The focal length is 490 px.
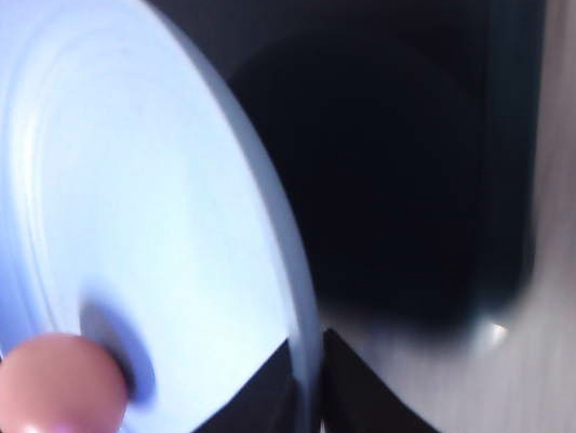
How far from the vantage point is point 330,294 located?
0.169 meters

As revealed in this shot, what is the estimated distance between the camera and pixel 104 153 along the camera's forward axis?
16.9 centimetres

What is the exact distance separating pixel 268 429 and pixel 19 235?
0.607 ft

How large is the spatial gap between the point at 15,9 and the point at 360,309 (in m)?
0.142

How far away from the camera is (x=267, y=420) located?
0.079 m

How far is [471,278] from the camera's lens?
135 mm

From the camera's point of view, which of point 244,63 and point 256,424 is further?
point 244,63

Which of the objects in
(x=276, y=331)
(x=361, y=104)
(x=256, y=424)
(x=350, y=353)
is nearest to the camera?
(x=256, y=424)

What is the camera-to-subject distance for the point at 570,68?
4.54 inches

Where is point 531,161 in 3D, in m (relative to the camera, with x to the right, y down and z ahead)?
(0.061, -0.014, 0.120)

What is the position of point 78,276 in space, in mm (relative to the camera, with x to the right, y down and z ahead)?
(-85, 24, 203)

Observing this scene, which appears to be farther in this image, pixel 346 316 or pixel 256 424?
pixel 346 316

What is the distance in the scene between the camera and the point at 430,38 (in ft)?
0.438

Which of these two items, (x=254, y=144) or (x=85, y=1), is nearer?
(x=254, y=144)

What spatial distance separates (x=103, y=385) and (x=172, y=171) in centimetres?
8.9

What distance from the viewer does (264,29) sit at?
6.68 inches

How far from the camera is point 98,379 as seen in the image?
0.598ft

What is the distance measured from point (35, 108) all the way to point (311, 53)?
0.104 metres

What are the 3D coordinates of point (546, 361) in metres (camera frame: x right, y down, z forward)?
(0.069, 0.039, 0.127)

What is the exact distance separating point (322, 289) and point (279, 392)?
0.277 ft

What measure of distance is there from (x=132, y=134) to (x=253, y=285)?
0.062 m

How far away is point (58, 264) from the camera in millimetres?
212

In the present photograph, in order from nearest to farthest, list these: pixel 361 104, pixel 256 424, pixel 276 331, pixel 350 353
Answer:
pixel 256 424
pixel 350 353
pixel 276 331
pixel 361 104
